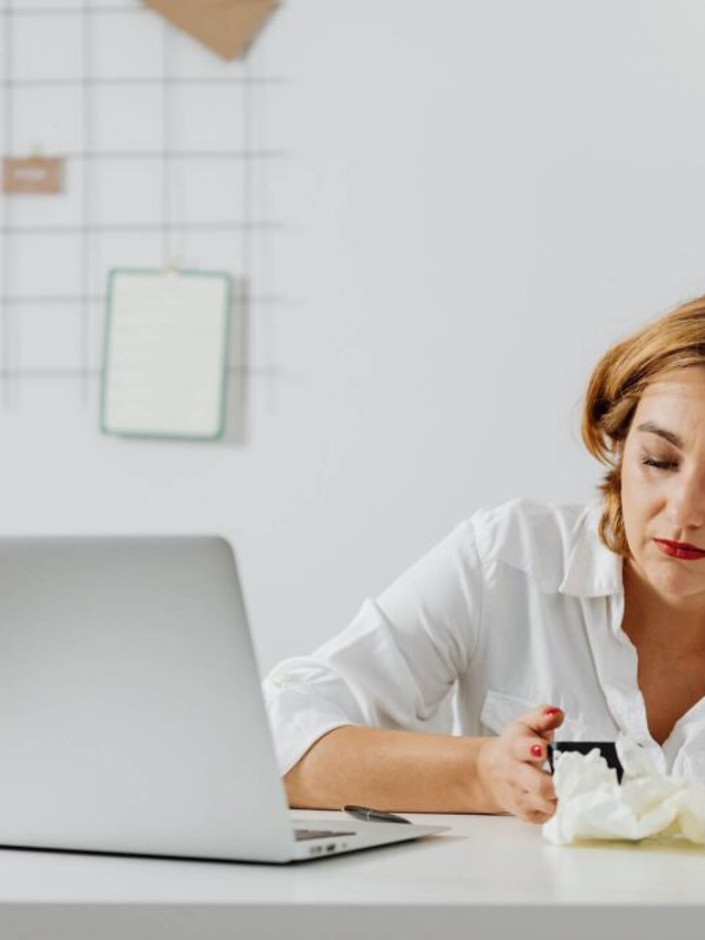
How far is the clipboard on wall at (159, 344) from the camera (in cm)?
265.6
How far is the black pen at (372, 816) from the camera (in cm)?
113.5
